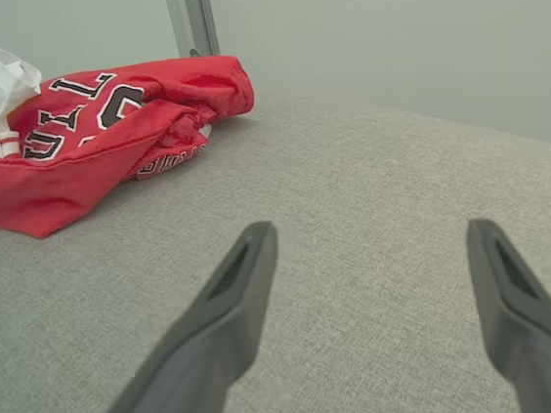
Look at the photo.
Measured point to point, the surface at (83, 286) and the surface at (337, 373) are 0.178 meters apart.
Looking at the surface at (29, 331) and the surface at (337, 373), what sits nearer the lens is the surface at (337, 373).
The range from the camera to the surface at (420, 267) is 0.284 meters.
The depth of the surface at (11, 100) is 0.390 meters.
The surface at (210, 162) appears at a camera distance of 0.432 meters.
